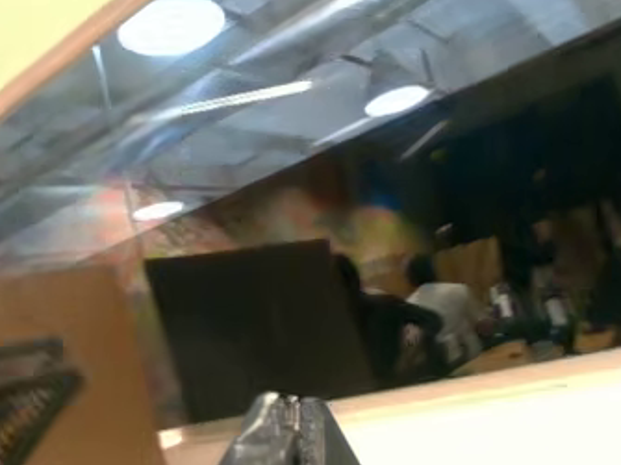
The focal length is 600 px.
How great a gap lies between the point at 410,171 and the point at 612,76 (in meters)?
0.329

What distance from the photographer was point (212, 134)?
4.249 feet

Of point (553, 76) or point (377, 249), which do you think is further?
point (377, 249)

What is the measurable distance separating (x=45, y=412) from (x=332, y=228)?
2.562 ft

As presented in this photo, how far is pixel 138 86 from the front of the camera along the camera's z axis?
146.5cm

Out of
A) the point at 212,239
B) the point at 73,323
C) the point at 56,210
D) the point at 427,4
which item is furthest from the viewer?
the point at 56,210

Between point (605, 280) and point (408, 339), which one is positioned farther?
point (408, 339)

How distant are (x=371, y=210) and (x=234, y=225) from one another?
0.324 m

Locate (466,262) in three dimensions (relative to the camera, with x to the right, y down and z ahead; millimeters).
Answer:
(243, 45, 954)

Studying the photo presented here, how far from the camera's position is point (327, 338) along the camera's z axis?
43.33 inches

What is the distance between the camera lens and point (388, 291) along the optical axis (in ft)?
3.380

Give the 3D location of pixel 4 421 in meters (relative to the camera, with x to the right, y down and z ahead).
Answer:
(-0.173, 0.107, 0.340)

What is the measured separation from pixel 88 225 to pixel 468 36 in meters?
1.106

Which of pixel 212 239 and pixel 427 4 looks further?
pixel 212 239

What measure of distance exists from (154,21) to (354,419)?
0.963 meters

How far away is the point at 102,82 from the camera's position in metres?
1.547

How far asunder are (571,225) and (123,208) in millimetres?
1054

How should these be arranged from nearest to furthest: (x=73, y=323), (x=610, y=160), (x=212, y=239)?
(x=610, y=160), (x=73, y=323), (x=212, y=239)

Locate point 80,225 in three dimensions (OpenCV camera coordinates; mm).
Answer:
(-626, -21, 1619)

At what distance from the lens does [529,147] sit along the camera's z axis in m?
0.899

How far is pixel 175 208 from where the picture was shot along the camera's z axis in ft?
4.492

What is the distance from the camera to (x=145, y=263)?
1417 mm

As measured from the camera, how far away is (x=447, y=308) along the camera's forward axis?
0.972 metres
